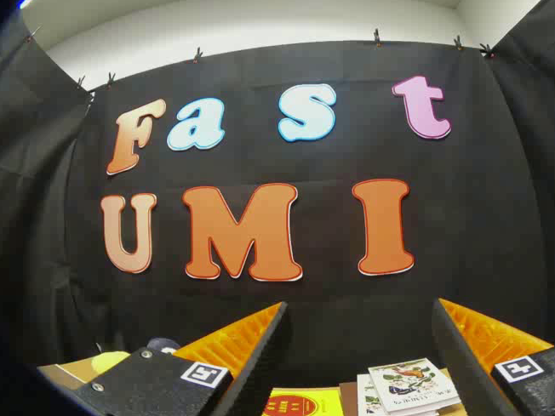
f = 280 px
[request] How distant is the spot at (160, 144) from the booth wall @ (333, 316) in cm? Leave out the unit.
[reply] 92
[request] What is the depth value of the booth wall @ (333, 316) in cm? Leave out the unit.
[reply] 72
[request] Quick one: the spot at (167, 94) or the spot at (300, 311), which is farther out from the camera?
[reply] spot at (167, 94)
[request] Determine the distance from the spot at (300, 311) to the spot at (167, 94). [cm] Leave out the unit.
[reply] 111
